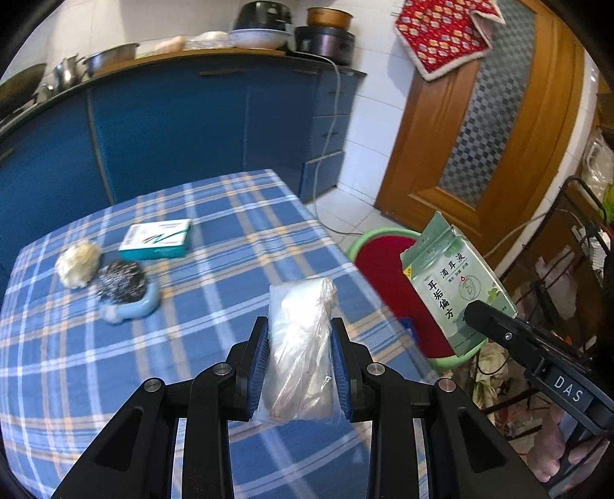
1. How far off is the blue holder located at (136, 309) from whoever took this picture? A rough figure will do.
around 183 millimeters
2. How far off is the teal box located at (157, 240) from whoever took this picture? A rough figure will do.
around 235 millimeters
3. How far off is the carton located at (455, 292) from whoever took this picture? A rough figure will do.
around 138 millimeters
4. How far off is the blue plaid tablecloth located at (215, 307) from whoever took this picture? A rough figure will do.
around 214 millimeters
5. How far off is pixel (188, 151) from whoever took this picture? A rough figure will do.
around 559 millimeters
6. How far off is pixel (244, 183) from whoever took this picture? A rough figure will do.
around 371 millimeters
